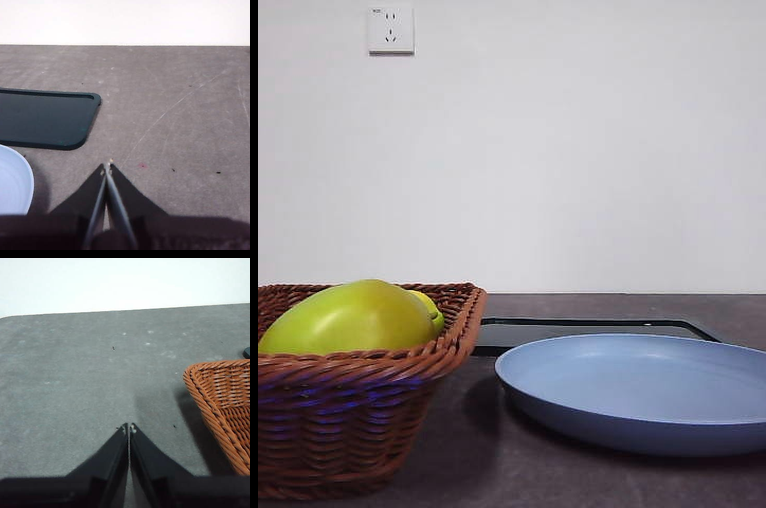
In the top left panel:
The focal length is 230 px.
Tell the distance of the fingers tips to the flat black tray seen at (18,117). Something like 31.0 cm.
